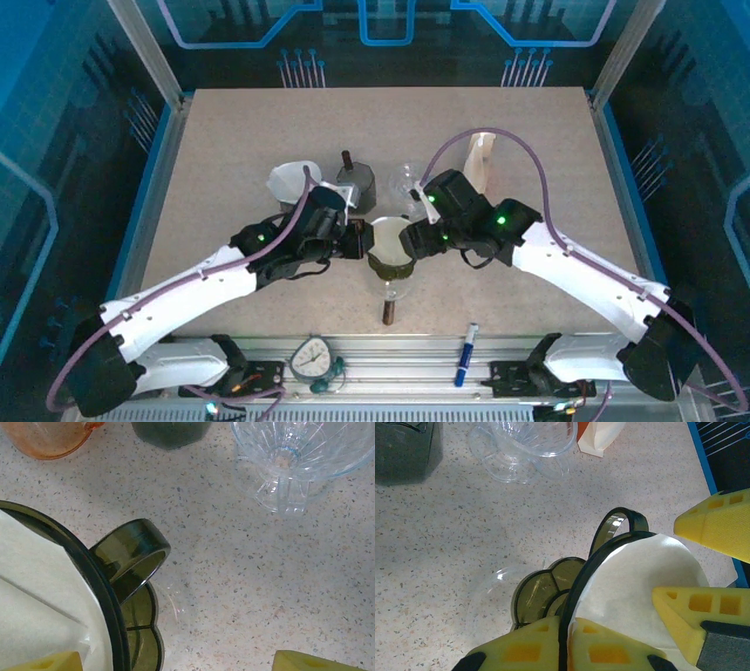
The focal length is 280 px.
What's the approach-axis offset to the filter at <3, 595> from the fingertips? 0.7 inches
Up-down offset from the TCP line to the filter at <3, 595>, per the wrist camera? Up 0.6 inches
How far to the left or right of where the gripper is pointing is the filter at <3, 595>? Left 2.5 inches
